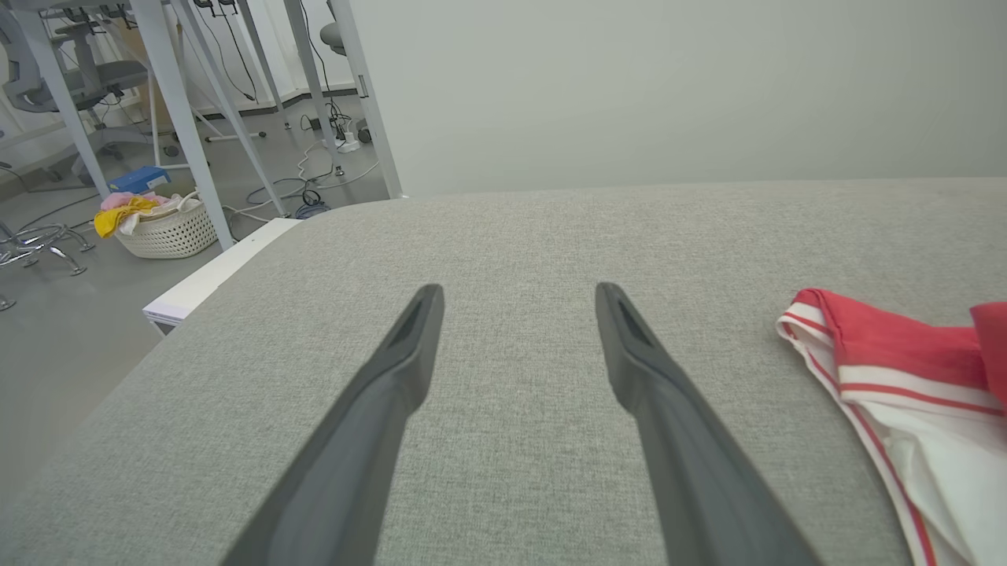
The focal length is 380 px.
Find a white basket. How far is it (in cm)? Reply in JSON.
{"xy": [169, 237], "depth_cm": 113.9}
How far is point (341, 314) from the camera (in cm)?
29.0
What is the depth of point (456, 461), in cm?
19.0
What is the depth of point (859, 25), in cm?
47.4
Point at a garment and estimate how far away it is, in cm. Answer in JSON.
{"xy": [910, 374], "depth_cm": 17.4}
